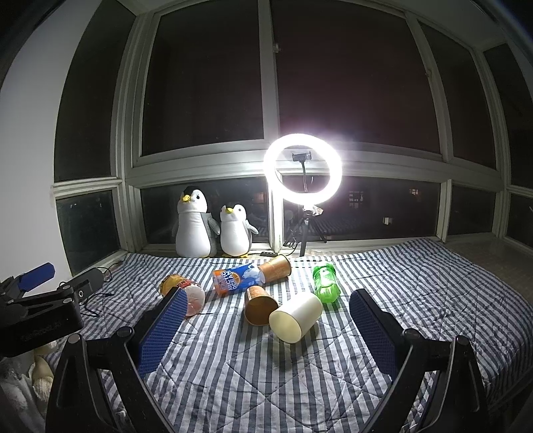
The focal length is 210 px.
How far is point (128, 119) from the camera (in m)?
0.739
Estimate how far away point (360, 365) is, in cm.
27.6
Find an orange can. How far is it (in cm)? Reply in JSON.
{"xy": [194, 299], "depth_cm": 44.5}
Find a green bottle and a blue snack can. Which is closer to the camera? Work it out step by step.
Green bottle: pixel (325, 282), depth ≈ 47.7 cm
Blue snack can: pixel (237, 278), depth ≈ 54.1 cm
Depths: 47.7 < 54.1
Answer: green bottle
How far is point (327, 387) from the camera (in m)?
0.244
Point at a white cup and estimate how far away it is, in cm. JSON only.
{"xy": [295, 315], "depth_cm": 34.5}
